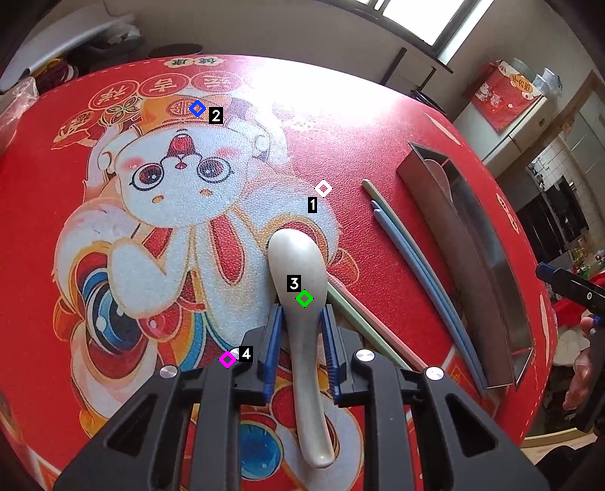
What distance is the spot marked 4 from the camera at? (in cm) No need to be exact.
7 cm
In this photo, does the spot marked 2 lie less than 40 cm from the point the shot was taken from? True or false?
True
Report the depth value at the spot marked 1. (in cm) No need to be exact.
19 cm
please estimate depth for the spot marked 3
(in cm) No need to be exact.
12 cm
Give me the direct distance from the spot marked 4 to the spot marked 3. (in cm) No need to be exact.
6 cm
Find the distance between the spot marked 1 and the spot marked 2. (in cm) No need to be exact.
16 cm
